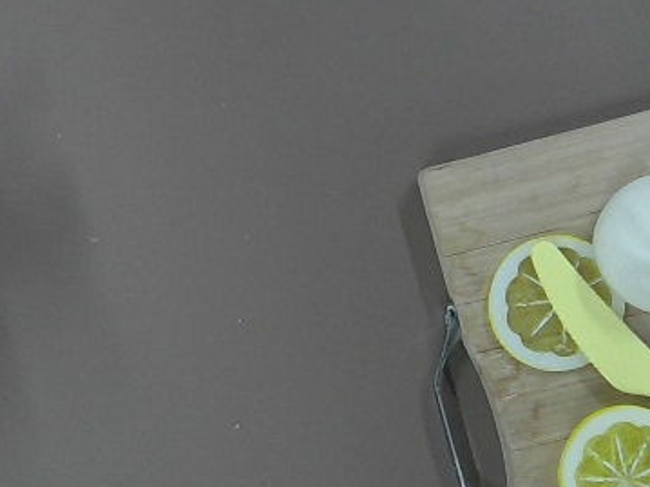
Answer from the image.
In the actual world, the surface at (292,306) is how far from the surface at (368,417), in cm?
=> 6.1 cm.
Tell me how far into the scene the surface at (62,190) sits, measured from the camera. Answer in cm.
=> 39.3 cm.
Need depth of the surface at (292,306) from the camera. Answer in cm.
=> 39.3 cm.
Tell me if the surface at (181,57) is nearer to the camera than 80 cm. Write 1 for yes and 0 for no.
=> 1
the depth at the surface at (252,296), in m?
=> 0.393 m.
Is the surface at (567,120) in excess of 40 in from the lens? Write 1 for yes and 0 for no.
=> 0
